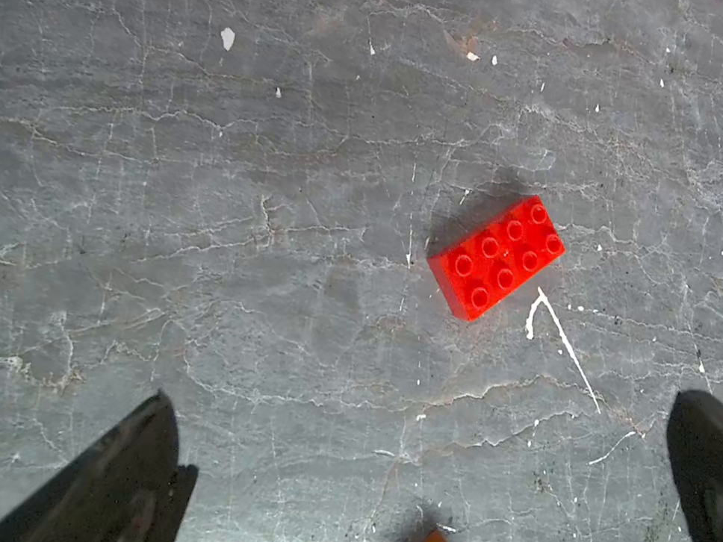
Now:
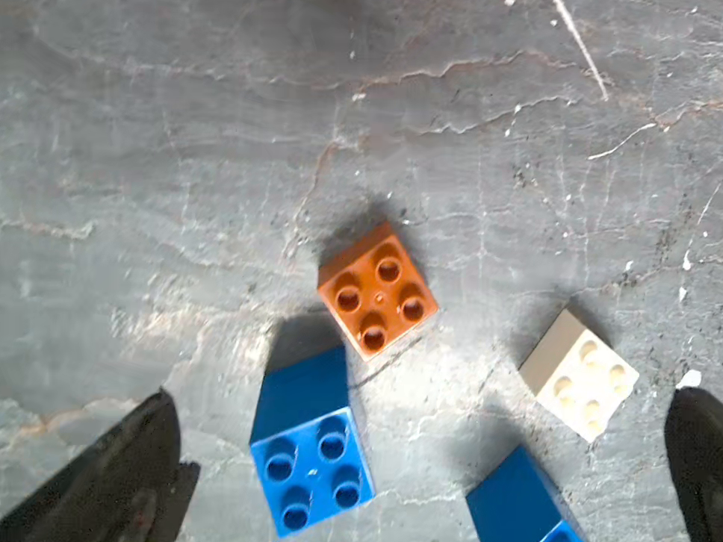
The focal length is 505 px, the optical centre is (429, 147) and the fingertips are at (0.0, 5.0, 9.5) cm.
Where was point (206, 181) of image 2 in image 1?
[298, 498]
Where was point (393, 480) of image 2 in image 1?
out of view
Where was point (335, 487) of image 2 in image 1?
out of view
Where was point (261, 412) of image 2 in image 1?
out of view
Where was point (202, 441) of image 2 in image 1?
out of view
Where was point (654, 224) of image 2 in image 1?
[641, 521]
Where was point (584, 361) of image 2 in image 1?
out of view
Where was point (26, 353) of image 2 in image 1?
out of view
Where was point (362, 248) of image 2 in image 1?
out of view
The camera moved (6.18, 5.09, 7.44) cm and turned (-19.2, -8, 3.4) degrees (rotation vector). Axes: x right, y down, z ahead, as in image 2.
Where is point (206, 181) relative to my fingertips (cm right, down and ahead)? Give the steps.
Match in image 1: (298, 498)
Lens distortion: small
With the camera's turn undone = (298, 498) rotated by (19.2, 8, -3.4) degrees = (398, 287)
Parallax in x = 398 − 206 = 192 px
Pixels from centre = 398 − 429 = -31 px
Depth = (focal length × move right − pixels from centre × move ahead) / parallax = (505 × 6.18 − (-31) × 7.44) / 192 = (3120.9 − (-230.64)) / 192 = 3351.54 / 192 = 17.5 cm
Right of the camera = (x − centre x) × depth / focal length = (206 − 429) × 17.5 / 505 = -7.7 cm
Down from the camera = (y − centre y) × depth / focal length = (181 − 147) × 17.5 / 505 = 1.2 cm
From the fingertips = (right, down, depth) − fingertips = (-7.7, 1.2, 17.5) − (0.0, 5.0, 9.5) = (-7.7, -3.8, 8.0) cm
Between the fingers? no
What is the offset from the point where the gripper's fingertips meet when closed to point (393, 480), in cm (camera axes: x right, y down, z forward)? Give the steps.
Match in image 1: out of view, so can't triangulate
Depth by eye ≈ 20.2 cm
Right of the camera ≈ -1.4 cm
Down from the camera ≈ 12.5 cm
From the fingertips = (right, down, depth) − fingertips = (-1.4, 12.5, 20.2) − (0.0, 5.0, 9.5) = (-1.4, 7.5, 10.7) cm
Between the fingers? no
